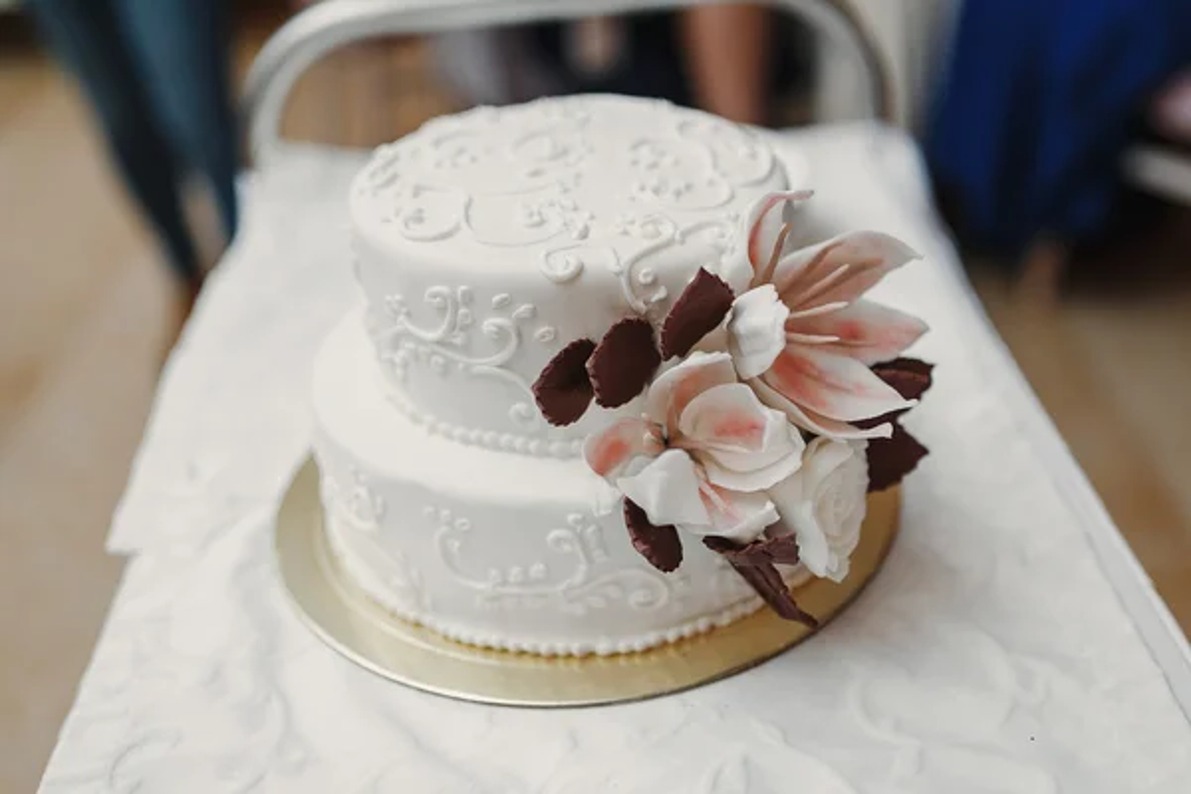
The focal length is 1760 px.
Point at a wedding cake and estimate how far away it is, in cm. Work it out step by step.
Pixel: (600, 378)
Endpoints: (314, 384), (927, 378)
Size in the image = √((927 - 314)² + (384 - 378)²) = 613 px
Physical size ≈ 27.5 cm
Distance from the camera = focal length · physical size / size in the image = 1760 · 27.5 / 613 = 79.0 cm
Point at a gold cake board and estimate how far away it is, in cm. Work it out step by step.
Pixel: (527, 669)
Endpoints: (294, 604), (854, 598)
Size in the image = √((854 - 294)² + (604 - 598)²) = 560 px
Physical size ≈ 26.5 cm
Distance from the camera = focal length · physical size / size in the image = 1760 · 26.5 / 560 = 83.3 cm
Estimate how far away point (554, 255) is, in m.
0.768
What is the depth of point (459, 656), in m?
0.835
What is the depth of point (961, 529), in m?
0.905
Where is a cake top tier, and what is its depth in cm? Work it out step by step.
Pixel: (560, 183)
Endpoints: (354, 203), (779, 167)
Size in the image = √((779 - 354)² + (203 - 167)²) = 427 px
Physical size ≈ 20.1 cm
Distance from the camera = focal length · physical size / size in the image = 1760 · 20.1 / 427 = 82.8 cm
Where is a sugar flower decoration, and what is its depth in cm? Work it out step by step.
Pixel: (818, 324)
Endpoints: (775, 193), (856, 437)
Size in the image = √((856 - 775)² + (437 - 193)²) = 257 px
Physical size ≈ 11.1 cm
Distance from the camera = focal length · physical size / size in the image = 1760 · 11.1 / 257 = 76.0 cm
